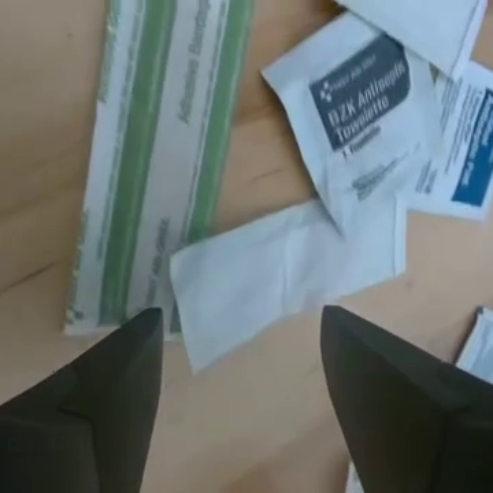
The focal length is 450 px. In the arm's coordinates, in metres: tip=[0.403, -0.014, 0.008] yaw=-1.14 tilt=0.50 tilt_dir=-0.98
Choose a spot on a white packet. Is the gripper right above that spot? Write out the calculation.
White packet: pixel (284, 271)
Where the gripper would land: (226, 309)
Offset right in the image ≈ 0.019 m
Offset up in the image ≈ 0.007 m
Image right, in the arm's axes = (cos(yaw), sin(yaw)) = (cos(-1.14), sin(-1.14)) = (0.418, -0.909)
Image up, in the arm's axes = (-sin(yaw), cos(yaw)) = (0.909, 0.418)
Move = offset right × image right + offset up × image up = 0.019 × (0.418, -0.909) + 0.007 × (0.909, 0.418) = (0.014, -0.014) m
Goal = tip + move = (0.403, -0.014) + (0.014, -0.014) = (0.417, -0.028) m
Length of the move = √(0.014² + (-0.014)²) = 0.01980 m
Lined up (within 0.02 m)? 0.01980 < 0.02, so yes
